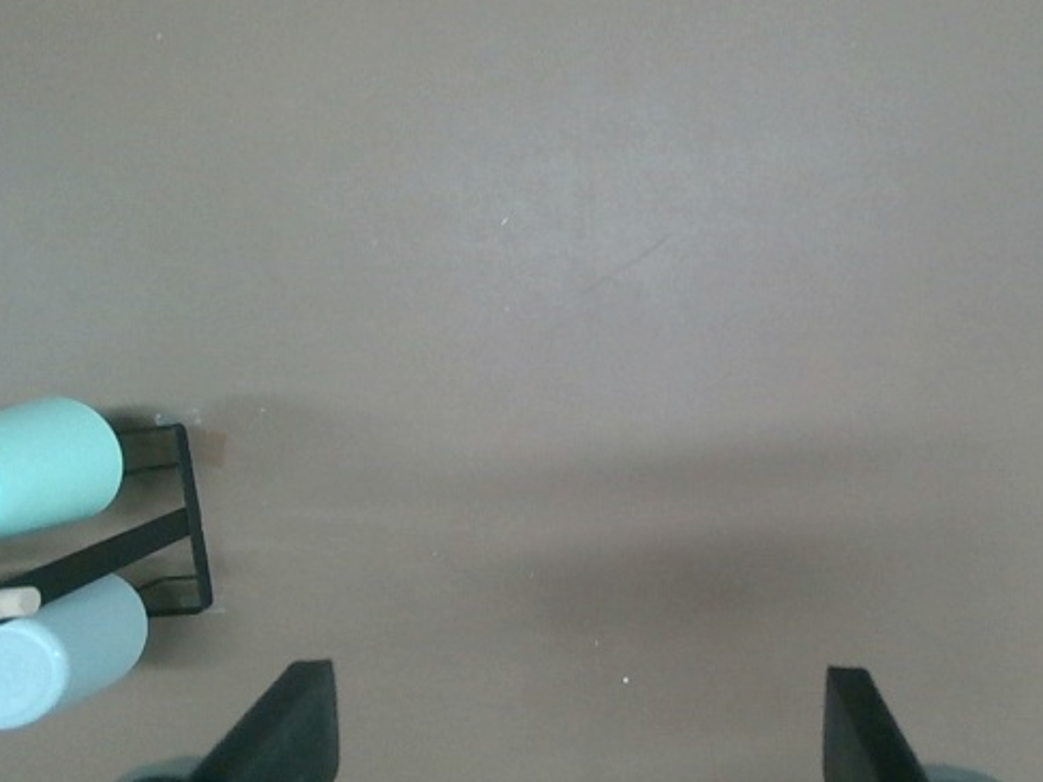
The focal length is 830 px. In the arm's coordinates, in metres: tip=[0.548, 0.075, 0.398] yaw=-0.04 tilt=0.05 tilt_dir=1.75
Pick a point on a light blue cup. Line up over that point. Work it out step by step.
Light blue cup: at (41, 463)
Where the gripper would land: (629, 433)
Gap right in the image ≈ -0.309 m
Gap up in the image ≈ 0.003 m
Image right, in the arm's axes = (cos(yaw), sin(yaw)) = (cos(-0.04), sin(-0.04)) = (0.999, -0.040)
Image up, in the arm's axes = (-sin(yaw), cos(yaw)) = (0.040, 0.999)
Move = gap right × image right + gap up × image up = -0.309 × (0.999, -0.040) + 0.003 × (0.040, 0.999) = (-0.309, 0.015) m
New position = tip + move = (0.548, 0.075) + (-0.309, 0.015) = (0.239, 0.090) m
Length of the move = √((-0.309)² + 0.015²) = 0.309 m
Already lined up (within 0.02 m)? 0.309 ≥ 0.02, so no
